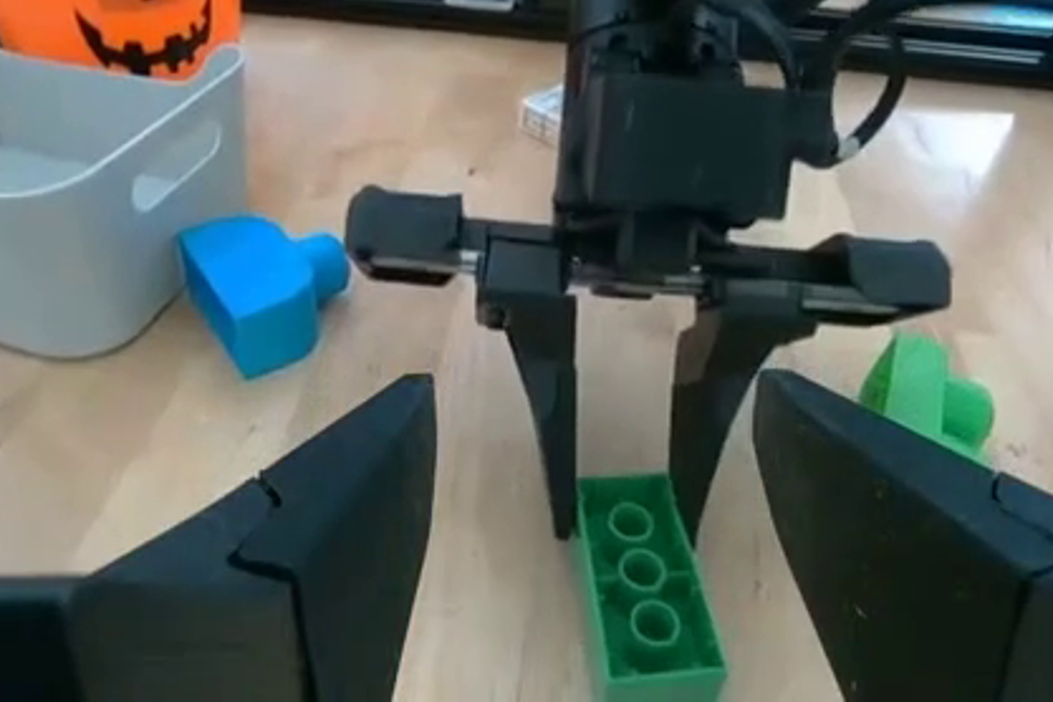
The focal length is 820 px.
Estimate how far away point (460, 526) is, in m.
0.265
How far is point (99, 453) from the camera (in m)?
0.281
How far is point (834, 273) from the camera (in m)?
0.244
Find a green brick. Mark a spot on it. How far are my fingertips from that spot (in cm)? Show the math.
Where the fingertips would meet: at (589, 398), depth: about 11.0 cm
Green brick: at (655, 642), depth: about 20.9 cm
Forward = object depth - fingertip depth = 20.9 - 11.0 = 9.9 cm
Right of the fingertips: about 2.6 cm
Down from the fingertips: about 8.1 cm
Distance = sqrt(forward^2 + right^2 + down^2) = sqrt(9.9^2 + 2.6^2 + 8.1^2) = 13.1 cm
